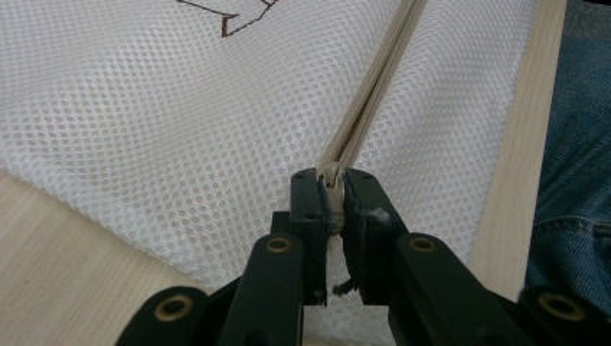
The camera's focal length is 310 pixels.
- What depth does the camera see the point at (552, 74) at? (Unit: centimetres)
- Roughly 18.9 cm.
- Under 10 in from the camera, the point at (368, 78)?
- yes
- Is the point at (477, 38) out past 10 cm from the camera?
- yes
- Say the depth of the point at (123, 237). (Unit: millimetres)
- About 130 mm.
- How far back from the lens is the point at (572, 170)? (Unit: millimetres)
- Around 222 mm.
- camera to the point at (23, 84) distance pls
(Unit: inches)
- That's 6.1 in.
